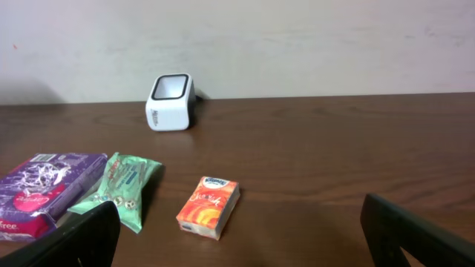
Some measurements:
- 12 cm forward along the gripper axis — would that still leave it short of the purple packet?
- Yes
- sideways move needed to align with the white barcode label?
- 28.7 cm to the left
- Relative to the TCP, is the purple packet off to the right?
- No
